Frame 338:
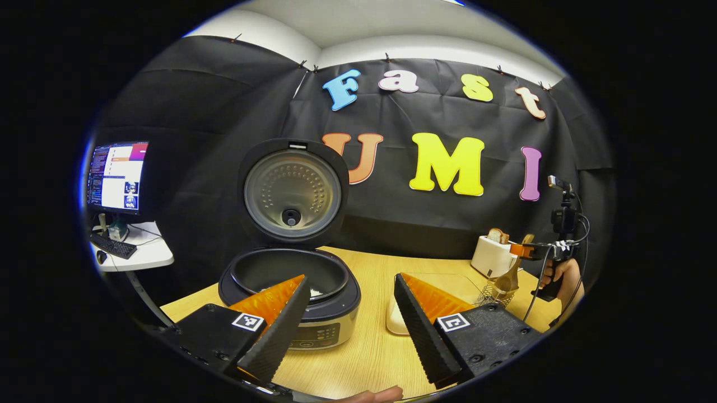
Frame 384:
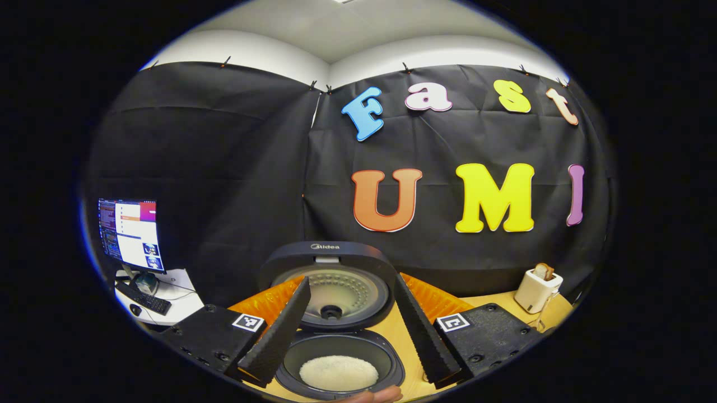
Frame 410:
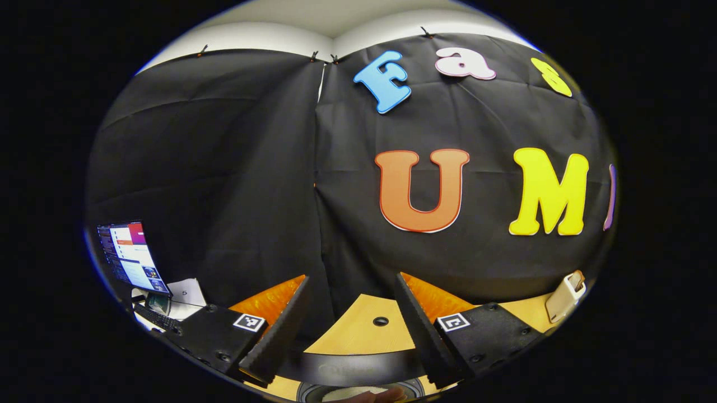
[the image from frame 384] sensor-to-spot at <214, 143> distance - 22.6 inches
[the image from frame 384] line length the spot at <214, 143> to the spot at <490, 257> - 49.9 inches
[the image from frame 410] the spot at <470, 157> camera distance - 17.5 inches
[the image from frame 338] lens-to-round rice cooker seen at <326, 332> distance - 6.5 inches
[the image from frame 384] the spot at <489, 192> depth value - 20.8 inches
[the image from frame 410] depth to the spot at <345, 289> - 29.5 inches
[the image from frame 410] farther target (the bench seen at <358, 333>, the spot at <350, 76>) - the spot at <350, 76>
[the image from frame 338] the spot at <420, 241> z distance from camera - 29.2 inches
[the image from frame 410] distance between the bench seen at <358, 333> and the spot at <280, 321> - 21.4 inches
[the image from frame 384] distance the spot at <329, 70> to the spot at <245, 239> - 60.2 inches
